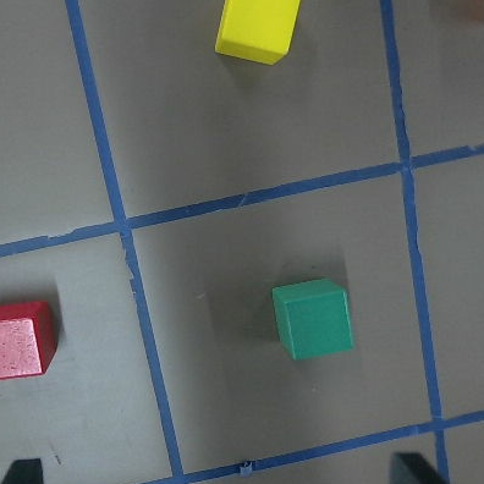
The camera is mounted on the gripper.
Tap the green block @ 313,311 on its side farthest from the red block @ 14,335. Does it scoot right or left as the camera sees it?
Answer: Left.
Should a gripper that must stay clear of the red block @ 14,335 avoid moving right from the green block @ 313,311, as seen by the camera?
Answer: No.
